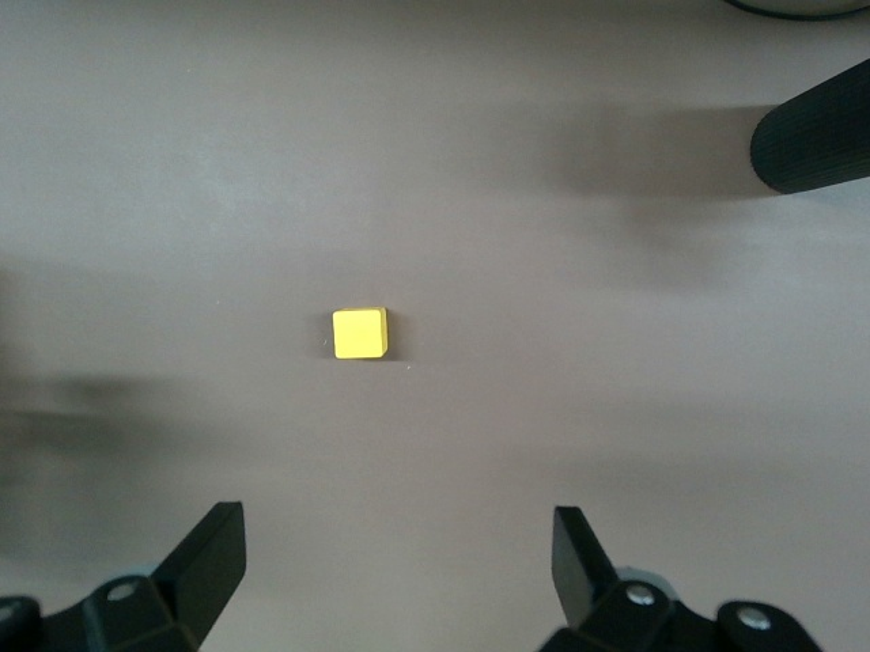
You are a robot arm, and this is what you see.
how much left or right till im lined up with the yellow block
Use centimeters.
left 6.8 cm

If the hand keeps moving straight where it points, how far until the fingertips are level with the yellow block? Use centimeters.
38.5 cm

